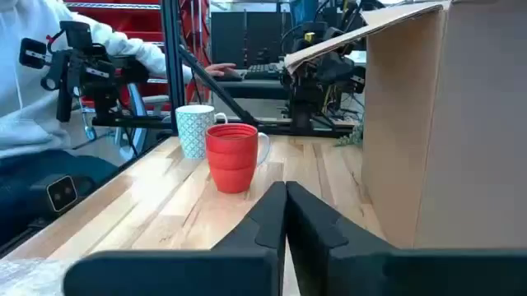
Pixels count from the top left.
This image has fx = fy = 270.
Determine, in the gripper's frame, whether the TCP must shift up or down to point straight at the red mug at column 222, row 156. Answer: For pointing at the red mug at column 222, row 156, the required vertical shift in the end effector's frame is down.
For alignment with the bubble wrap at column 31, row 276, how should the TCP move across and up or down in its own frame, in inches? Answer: Move the gripper 10.2 in left and 6.7 in down.
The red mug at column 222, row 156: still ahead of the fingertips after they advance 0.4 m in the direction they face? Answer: No
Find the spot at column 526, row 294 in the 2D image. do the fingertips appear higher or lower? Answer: In the 2D image, the fingertips appear higher than the spot at column 526, row 294.
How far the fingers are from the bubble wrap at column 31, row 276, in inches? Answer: I'd put it at 13.0 in.
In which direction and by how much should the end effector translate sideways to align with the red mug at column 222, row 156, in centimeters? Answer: That's 7.8 cm left.
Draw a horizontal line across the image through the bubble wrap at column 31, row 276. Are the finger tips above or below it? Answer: In the image, the finger tips are above the bubble wrap at column 31, row 276.
